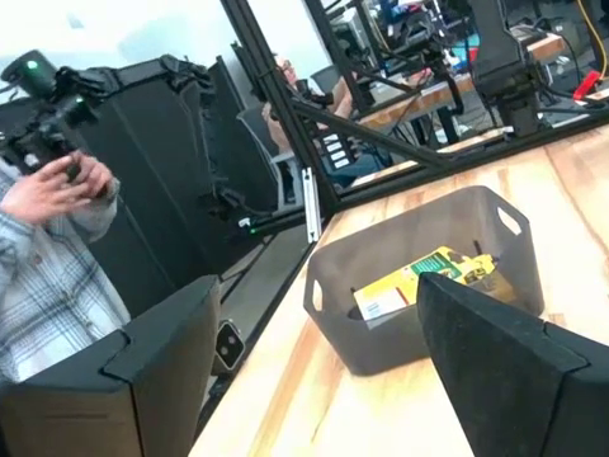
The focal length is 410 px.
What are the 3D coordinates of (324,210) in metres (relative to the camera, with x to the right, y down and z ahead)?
(0.036, -0.034, 0.783)

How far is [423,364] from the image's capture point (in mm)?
343

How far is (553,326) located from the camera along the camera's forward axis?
79 mm

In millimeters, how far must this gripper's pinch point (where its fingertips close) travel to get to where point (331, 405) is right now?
269

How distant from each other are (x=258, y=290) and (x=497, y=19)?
53.4 centimetres

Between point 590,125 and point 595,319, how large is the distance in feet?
1.452

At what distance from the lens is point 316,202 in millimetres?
711

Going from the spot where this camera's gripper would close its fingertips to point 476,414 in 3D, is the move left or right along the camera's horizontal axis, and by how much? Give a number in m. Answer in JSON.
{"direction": "right", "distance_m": 0.031}

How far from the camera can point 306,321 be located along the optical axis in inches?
19.17

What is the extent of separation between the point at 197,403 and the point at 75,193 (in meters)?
0.587

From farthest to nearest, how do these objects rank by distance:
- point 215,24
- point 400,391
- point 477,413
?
point 215,24 > point 400,391 > point 477,413

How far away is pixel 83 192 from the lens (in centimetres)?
58.1

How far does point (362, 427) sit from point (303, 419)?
56 millimetres

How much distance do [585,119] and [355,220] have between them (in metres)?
0.372

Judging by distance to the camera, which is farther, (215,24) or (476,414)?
(215,24)

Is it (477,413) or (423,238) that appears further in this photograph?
(423,238)

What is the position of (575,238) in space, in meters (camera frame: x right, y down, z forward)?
(0.258, 0.009, 0.405)

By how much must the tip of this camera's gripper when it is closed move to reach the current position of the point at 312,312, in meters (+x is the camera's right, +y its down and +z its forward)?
(0.001, 0.055, 0.255)

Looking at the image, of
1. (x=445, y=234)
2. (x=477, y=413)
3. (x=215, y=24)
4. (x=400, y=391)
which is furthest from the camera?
(x=215, y=24)

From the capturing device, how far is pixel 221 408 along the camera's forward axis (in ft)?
1.333

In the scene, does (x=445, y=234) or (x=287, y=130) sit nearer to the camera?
(x=445, y=234)

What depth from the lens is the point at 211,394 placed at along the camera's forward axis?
1.432 ft

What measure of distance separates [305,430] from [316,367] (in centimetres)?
7.5

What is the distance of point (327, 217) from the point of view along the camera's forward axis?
0.788 m

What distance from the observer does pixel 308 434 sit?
0.327 meters

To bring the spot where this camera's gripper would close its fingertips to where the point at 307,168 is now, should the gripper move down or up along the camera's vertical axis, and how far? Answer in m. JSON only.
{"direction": "up", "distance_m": 0.124}

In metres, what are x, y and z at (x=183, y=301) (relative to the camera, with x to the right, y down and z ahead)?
(-0.025, 0.015, 0.085)
